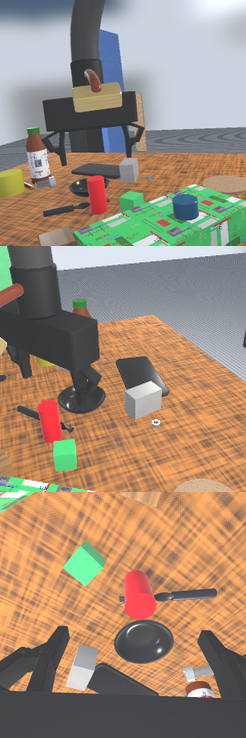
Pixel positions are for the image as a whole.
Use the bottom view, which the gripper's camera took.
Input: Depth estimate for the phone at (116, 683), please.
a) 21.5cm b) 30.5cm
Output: b)
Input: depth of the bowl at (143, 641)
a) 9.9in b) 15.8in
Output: a)
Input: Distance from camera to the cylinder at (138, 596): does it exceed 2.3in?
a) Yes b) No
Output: a)
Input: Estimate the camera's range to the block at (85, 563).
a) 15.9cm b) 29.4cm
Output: a)
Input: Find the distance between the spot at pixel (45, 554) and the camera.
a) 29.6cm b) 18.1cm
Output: b)
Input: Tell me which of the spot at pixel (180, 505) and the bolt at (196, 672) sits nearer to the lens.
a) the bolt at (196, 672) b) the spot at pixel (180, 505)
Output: b)
